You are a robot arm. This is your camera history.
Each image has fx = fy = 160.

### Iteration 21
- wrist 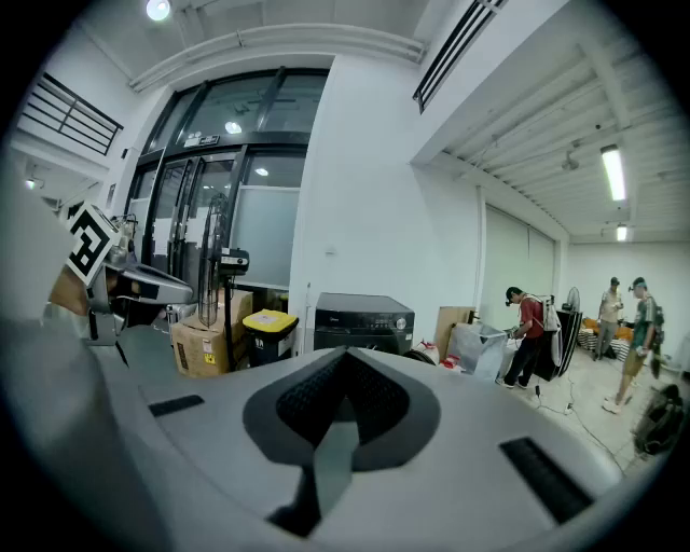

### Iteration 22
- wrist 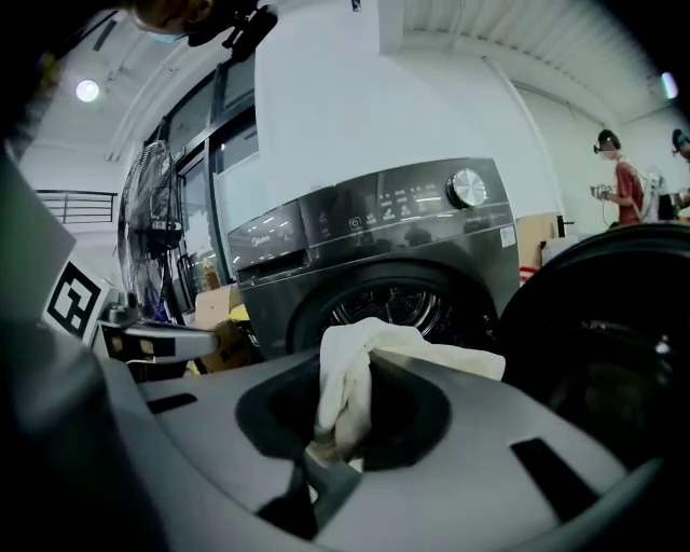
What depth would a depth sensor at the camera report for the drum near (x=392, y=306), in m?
0.77
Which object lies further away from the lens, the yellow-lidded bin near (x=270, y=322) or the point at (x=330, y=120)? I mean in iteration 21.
point at (x=330, y=120)
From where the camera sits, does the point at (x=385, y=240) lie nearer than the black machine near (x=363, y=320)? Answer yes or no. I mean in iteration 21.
no
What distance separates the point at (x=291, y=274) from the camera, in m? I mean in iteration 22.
0.29
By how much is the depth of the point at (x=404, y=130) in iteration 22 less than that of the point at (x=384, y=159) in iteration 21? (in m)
0.77
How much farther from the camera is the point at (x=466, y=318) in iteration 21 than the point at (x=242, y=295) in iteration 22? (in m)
1.48
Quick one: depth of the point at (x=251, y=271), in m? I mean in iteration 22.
0.31
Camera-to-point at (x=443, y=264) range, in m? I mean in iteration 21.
1.76
